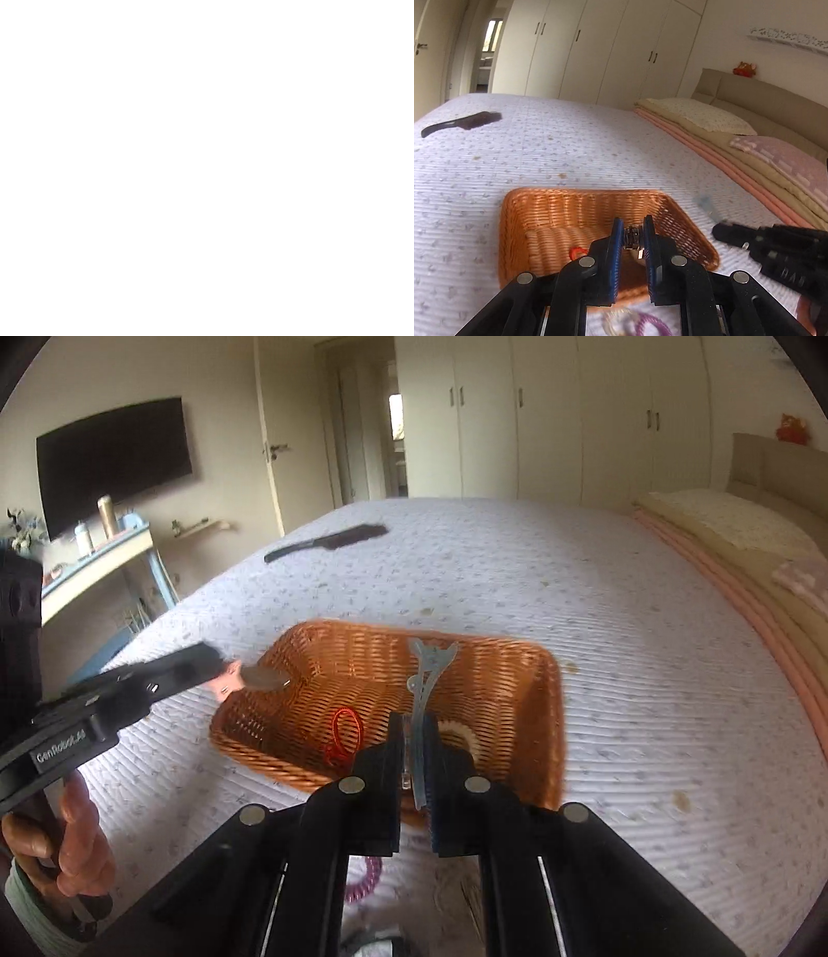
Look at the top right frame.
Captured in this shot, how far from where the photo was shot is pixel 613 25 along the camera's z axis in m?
1.68

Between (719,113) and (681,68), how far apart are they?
1438 mm

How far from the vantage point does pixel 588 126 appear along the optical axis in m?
0.88

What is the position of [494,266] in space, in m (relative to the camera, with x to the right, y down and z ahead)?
(-0.170, 0.128, 0.204)

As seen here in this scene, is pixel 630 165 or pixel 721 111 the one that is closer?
pixel 630 165

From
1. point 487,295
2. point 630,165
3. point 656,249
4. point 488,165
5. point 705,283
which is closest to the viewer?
point 705,283

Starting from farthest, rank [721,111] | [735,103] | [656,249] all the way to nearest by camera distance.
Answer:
1. [735,103]
2. [721,111]
3. [656,249]

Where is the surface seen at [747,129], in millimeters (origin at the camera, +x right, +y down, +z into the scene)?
(779, -249, 1051)

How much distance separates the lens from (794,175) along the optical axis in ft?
1.81

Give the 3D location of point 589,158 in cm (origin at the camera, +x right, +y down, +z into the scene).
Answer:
(-9.1, -2.6, 57.4)

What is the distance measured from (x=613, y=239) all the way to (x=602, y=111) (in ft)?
4.08

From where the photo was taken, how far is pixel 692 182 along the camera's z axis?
2.107 feet

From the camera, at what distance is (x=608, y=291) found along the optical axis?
0.225 feet

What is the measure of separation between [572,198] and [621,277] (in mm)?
141

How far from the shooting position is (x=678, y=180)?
24.19 inches

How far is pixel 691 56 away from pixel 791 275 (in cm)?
260.2

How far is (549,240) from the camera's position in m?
0.27

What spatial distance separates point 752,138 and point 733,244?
826 millimetres

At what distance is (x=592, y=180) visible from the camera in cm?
47.6

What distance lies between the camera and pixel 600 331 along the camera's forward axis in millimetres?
174

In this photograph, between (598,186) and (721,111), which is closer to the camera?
(598,186)

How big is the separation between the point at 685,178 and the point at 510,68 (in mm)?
1847

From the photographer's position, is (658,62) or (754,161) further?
(658,62)
